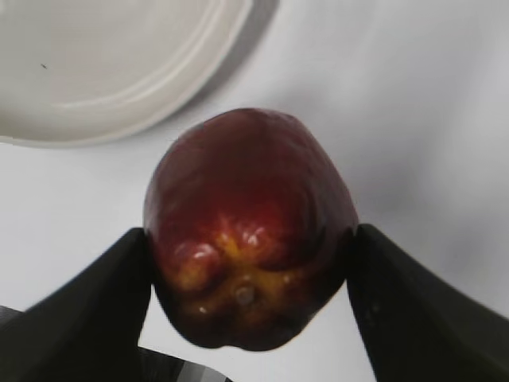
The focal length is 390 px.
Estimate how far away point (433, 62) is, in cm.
18.0
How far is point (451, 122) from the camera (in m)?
0.190
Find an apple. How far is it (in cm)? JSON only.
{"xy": [250, 208], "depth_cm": 8.9}
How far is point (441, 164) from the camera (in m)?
0.198
